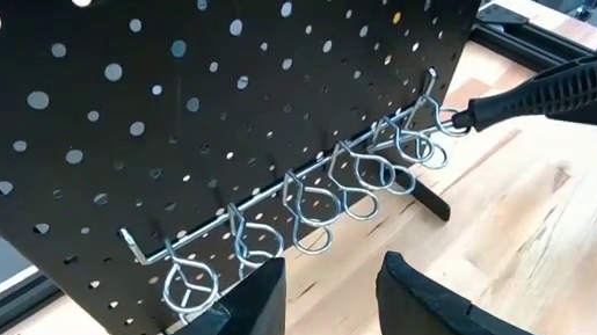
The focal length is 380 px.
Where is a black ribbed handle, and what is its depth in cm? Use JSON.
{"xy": [574, 85], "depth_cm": 22.9}
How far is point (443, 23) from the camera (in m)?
0.243
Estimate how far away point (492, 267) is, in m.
0.328
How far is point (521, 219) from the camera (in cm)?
35.9
